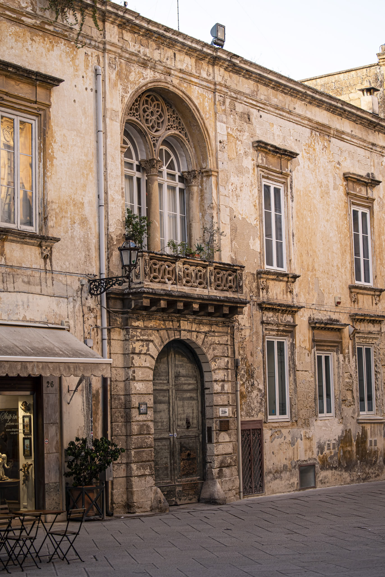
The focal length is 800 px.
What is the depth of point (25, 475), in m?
12.41
